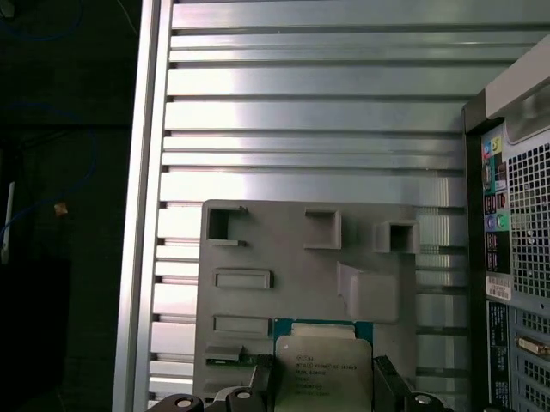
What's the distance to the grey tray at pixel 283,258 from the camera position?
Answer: 342 mm
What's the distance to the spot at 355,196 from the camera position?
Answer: 349 mm
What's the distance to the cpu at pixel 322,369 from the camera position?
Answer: 132 mm
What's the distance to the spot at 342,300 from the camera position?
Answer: 334 mm
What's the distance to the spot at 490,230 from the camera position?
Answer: 311 mm
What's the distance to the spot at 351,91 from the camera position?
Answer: 360 mm
